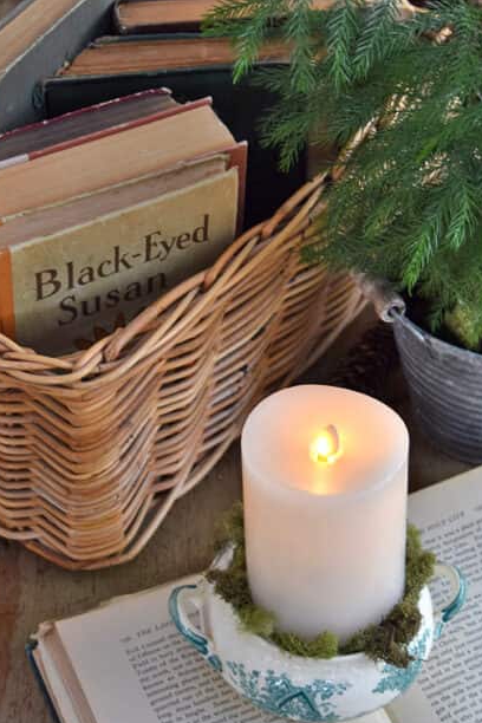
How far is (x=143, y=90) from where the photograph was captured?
90cm

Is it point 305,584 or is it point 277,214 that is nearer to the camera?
point 305,584

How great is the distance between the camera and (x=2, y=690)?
819mm

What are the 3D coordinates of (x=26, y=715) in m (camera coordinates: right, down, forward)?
(-0.13, 0.21, 0.81)

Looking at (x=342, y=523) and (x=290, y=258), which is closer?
(x=342, y=523)

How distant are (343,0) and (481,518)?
35 cm

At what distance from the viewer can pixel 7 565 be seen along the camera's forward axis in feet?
2.91

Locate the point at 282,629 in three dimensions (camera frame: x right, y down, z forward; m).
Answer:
(0.02, 0.15, 0.74)

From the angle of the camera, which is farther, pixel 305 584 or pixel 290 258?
pixel 290 258

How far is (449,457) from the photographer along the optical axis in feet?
3.09

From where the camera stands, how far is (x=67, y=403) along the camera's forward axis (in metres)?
0.75

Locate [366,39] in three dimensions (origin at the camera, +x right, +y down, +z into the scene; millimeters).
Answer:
(77, -196, 783)

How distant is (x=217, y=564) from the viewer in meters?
0.77

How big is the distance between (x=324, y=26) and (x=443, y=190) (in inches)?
6.2

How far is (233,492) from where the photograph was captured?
933mm

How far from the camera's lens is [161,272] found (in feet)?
2.74

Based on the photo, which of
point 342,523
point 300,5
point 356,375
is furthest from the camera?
point 356,375

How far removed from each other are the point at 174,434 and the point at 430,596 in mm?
203

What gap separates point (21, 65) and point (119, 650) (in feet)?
1.27

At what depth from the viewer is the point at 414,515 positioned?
0.88 meters

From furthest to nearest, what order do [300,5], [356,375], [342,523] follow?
[356,375] → [300,5] → [342,523]

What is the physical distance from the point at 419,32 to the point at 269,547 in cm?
33

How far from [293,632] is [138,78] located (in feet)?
1.31
